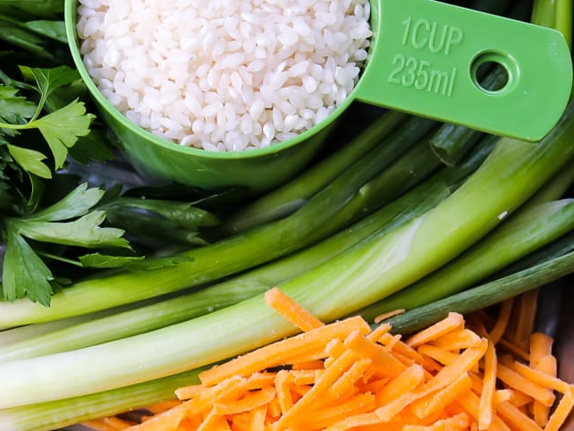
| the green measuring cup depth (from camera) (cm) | 33.3 |
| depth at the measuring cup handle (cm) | 33.3 |
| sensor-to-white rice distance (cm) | 33.9 |
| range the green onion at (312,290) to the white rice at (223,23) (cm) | 8.2 |
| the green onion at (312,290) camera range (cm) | 35.5 |
